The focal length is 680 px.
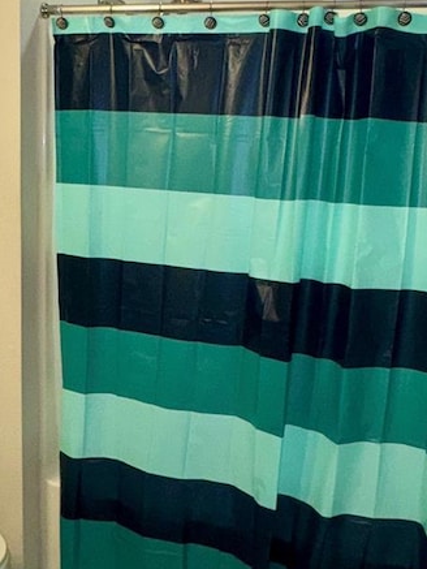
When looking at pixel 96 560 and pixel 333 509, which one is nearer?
pixel 333 509

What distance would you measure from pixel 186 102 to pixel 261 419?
2.75 feet

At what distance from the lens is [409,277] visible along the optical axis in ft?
5.27

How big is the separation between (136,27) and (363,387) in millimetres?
1080

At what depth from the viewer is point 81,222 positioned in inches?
74.0

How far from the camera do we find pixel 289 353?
1713 mm

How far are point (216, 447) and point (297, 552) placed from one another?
357 millimetres

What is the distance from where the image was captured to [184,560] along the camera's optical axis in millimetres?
1965

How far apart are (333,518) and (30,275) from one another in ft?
3.57

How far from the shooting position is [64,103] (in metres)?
1.85

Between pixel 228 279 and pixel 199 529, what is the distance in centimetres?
74

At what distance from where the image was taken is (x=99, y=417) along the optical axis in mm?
1981

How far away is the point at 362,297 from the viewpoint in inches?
64.9

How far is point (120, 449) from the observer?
198 cm

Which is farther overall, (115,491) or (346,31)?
(115,491)

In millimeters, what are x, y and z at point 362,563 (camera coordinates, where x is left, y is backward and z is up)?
(-393, -1771, -737)

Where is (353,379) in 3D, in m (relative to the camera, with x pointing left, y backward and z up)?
(-0.35, -1.69, -0.24)

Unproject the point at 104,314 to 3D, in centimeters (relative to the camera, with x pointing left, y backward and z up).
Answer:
(31, -190, -9)

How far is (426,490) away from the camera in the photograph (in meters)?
1.68

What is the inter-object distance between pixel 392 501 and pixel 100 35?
1.42m

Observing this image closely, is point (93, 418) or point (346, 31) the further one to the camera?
point (93, 418)
